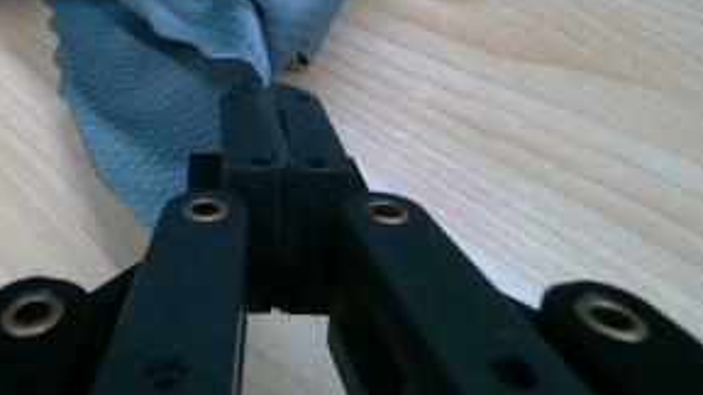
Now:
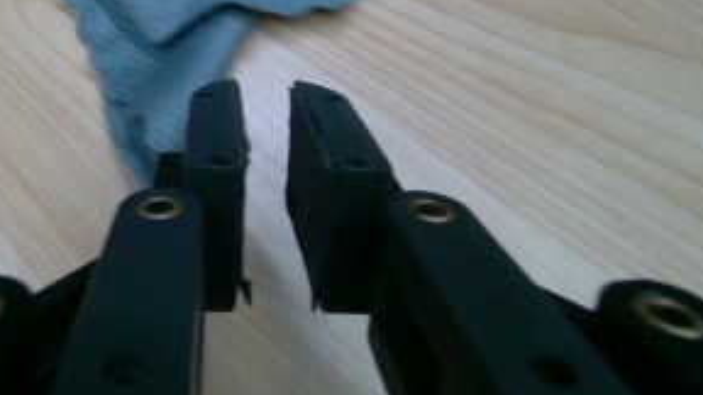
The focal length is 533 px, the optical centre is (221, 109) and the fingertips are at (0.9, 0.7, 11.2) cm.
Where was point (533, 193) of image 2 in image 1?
[490, 224]
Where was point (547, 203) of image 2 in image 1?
[504, 233]
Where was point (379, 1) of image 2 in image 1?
[341, 38]
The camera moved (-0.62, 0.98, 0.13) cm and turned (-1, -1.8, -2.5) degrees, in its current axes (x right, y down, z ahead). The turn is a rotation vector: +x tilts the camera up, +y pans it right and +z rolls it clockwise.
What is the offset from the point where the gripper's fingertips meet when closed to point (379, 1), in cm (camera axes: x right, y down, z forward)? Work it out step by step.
Same point in image 1: (341, 38)
Lens distortion: small
Corrected for the turn = (341, 38) rotated by (1, 1.8, 2.5) degrees = (362, 34)
Shift in y = 34 - 1 = 33 px
Pixels from centre = 34 - 109 = -75 px
Depth = (focal length * move down - pixels from centre * move ahead) / shift = (533 * 0.98 - (-75) * 0.13) / 33 = (522.34 - (-9.75)) / 33 = 532.09 / 33 = 16.1 cm
Right of the camera = (x - centre x) * depth / focal length = (379 - 221) * 16.1 / 533 = 4.8 cm
Down from the camera = (y - centre y) * depth / focal length = (1 - 109) * 16.1 / 533 = -3.3 cm
From the fingertips = (right, down, depth) - fingertips = (4.8, -3.3, 16.1) - (0.9, 0.7, 11.2) = (3.9, -4.0, 4.9) cm
Is that point where the fingertips would close? no
